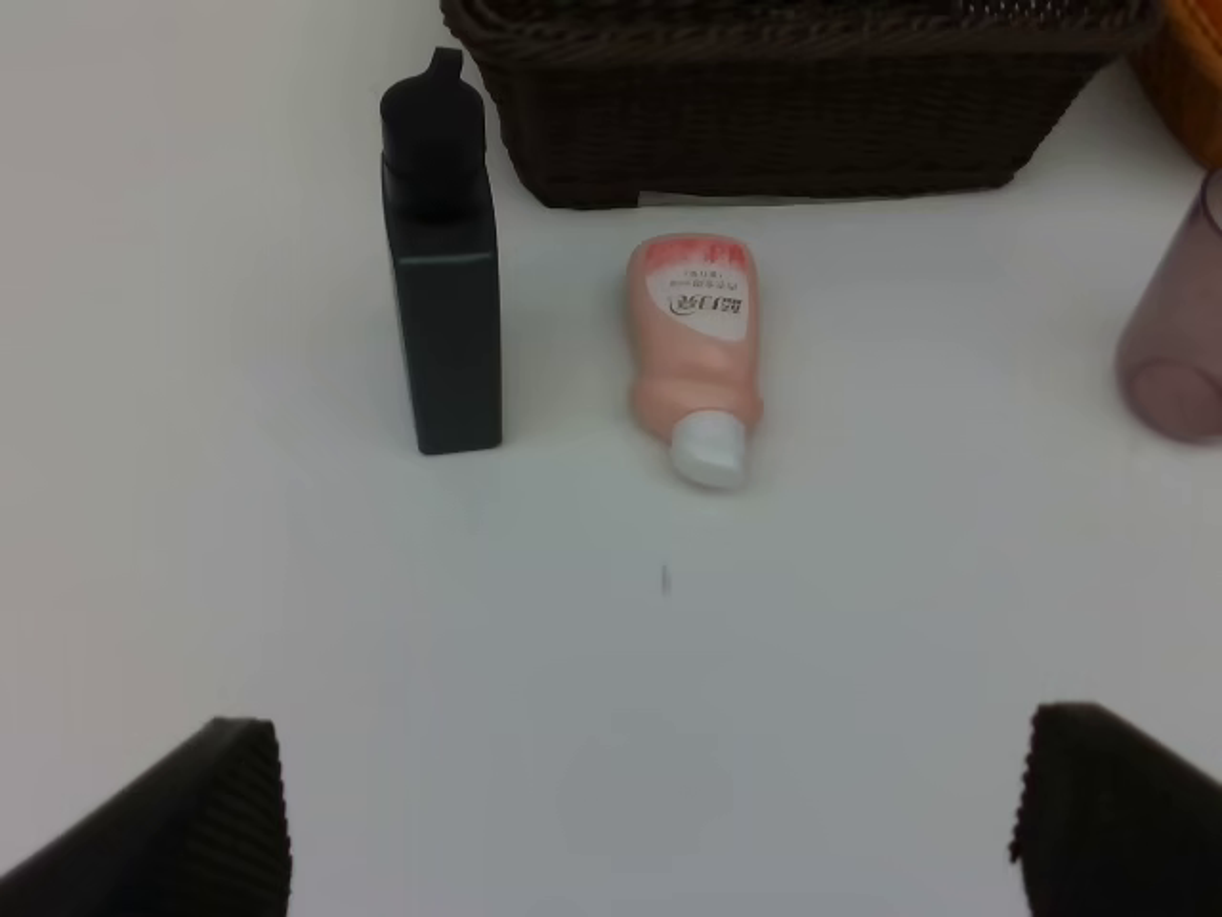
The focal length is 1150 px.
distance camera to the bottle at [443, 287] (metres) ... 0.375
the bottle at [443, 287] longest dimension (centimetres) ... 14.1
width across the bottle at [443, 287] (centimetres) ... 3.3
